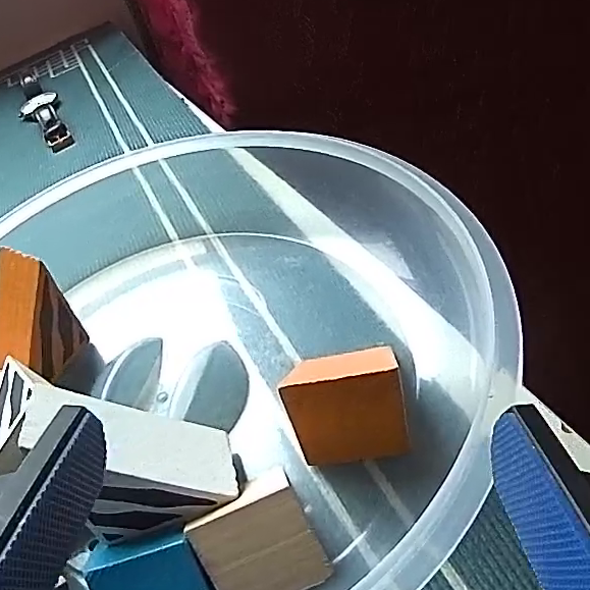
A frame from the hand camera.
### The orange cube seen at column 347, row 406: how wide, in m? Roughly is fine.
0.03

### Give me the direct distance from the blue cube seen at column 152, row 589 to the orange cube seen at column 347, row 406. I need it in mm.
70

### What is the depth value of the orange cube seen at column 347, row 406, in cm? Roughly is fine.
16

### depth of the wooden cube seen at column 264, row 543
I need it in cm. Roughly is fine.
15

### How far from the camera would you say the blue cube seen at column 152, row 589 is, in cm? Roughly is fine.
14

